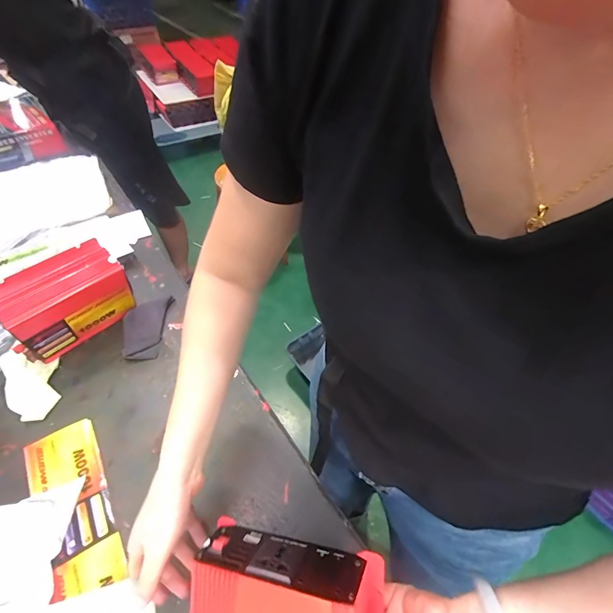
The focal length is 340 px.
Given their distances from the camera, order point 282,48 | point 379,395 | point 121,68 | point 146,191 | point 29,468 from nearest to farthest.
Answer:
point 282,48
point 379,395
point 29,468
point 121,68
point 146,191

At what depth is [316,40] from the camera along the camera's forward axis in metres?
0.175

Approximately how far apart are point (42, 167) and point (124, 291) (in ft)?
1.813

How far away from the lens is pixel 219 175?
1.422m

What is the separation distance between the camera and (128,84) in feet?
3.290

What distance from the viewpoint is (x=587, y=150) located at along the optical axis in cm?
13.0

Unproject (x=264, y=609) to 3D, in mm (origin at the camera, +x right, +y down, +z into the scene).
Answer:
(-33, 239, 270)

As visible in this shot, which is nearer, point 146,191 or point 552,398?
point 552,398

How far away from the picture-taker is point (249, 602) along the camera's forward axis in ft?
0.896

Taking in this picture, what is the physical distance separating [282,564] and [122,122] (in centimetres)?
119.7

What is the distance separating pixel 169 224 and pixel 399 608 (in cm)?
134.0

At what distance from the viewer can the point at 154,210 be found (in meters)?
1.247

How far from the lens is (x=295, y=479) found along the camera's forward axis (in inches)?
19.13

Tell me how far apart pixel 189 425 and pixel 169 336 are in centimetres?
30.5

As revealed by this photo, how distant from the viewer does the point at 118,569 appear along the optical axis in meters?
0.403

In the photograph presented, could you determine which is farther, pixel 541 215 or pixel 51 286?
pixel 51 286

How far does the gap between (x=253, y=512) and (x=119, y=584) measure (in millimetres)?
164

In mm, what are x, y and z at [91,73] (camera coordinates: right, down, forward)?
(-571, -619, 910)

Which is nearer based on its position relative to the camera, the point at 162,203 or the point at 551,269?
the point at 551,269

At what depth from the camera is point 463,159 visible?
6.30 inches

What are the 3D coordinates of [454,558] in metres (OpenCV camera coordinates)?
(0.182, 0.311, 0.422)

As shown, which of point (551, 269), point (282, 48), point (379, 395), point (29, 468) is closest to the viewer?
point (551, 269)

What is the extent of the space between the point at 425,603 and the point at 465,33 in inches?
15.14
